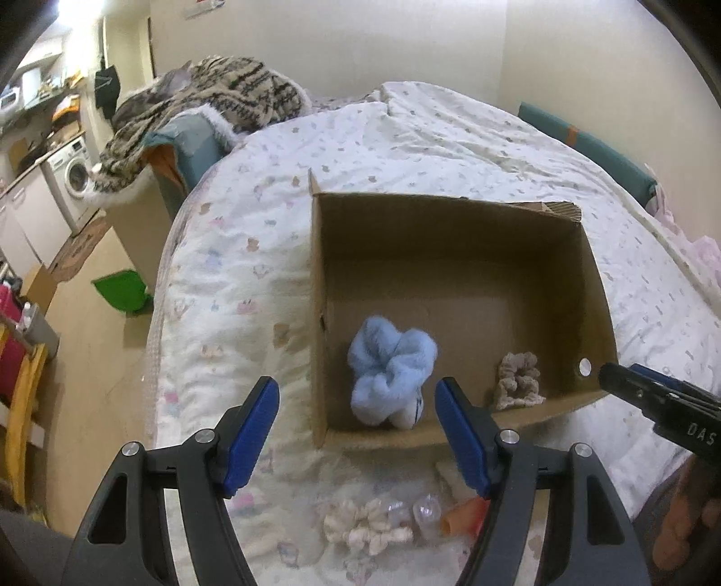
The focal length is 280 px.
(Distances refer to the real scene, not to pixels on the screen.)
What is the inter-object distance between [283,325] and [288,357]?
0.128 feet

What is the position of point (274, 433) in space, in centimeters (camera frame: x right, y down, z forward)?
(-7.2, 11.2, 21.9)

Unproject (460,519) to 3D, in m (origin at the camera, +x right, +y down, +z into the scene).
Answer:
(0.084, 0.171, 0.164)

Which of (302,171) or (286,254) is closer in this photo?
(286,254)

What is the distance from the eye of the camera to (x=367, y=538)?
0.495 feet

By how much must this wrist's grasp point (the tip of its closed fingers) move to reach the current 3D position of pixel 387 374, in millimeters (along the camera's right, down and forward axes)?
(22, 15, 69)

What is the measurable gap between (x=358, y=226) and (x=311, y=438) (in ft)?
0.629

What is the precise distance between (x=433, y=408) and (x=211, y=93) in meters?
0.760

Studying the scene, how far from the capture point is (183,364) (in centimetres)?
25.1

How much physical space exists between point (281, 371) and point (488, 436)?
0.230 m

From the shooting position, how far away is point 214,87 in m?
0.466

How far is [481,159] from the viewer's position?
70.8 cm

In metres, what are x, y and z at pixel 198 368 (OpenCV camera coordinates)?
(-0.165, 0.064, 0.250)

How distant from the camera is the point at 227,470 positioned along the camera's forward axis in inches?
2.44

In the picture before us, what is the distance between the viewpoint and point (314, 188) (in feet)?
0.685

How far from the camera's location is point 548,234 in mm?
247

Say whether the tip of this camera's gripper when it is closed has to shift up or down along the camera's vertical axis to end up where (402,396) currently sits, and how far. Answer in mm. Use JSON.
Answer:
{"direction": "down", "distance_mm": 27}

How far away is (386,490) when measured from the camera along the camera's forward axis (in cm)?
19.5

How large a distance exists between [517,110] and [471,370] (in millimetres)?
1915

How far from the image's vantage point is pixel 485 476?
0.061 m

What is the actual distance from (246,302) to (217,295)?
0.039 m

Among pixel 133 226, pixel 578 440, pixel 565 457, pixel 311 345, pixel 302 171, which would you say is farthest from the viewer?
pixel 133 226

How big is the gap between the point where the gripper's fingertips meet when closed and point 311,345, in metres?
0.047

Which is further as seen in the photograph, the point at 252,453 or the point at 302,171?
the point at 302,171

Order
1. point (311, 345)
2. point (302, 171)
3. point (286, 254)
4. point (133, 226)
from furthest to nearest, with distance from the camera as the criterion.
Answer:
point (133, 226) → point (302, 171) → point (286, 254) → point (311, 345)

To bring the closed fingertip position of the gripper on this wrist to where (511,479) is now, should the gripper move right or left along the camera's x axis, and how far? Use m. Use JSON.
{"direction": "right", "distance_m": 0.040}

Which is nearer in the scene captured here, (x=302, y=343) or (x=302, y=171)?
(x=302, y=343)
